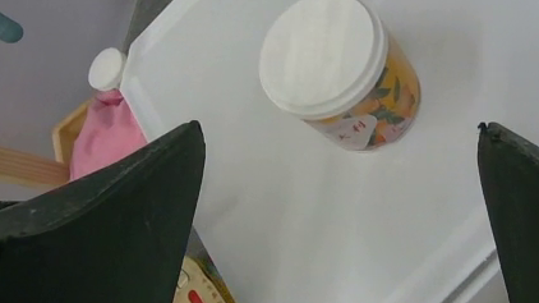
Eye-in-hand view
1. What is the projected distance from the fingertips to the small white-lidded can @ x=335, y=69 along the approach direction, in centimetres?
Around 7 cm to go.
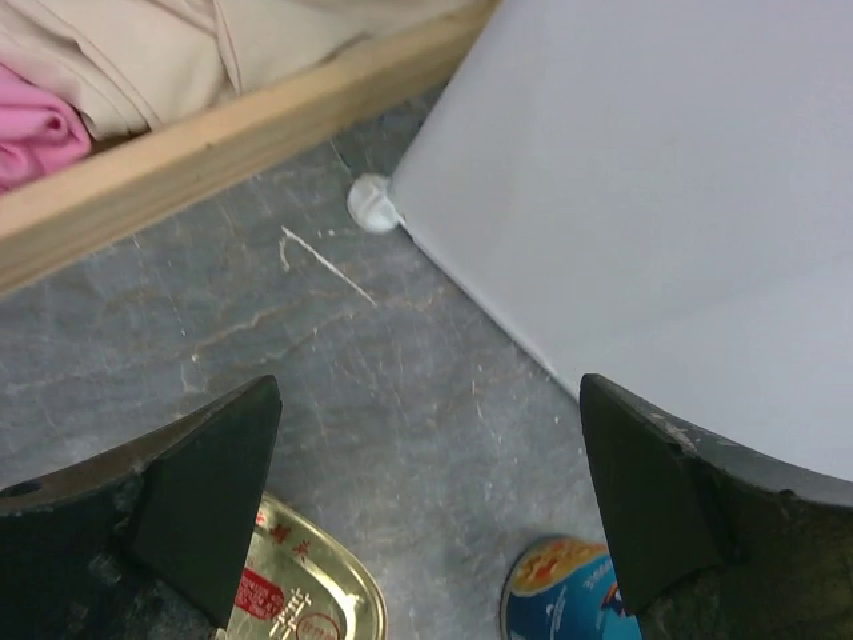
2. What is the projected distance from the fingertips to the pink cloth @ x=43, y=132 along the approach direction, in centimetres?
Around 12 cm to go.
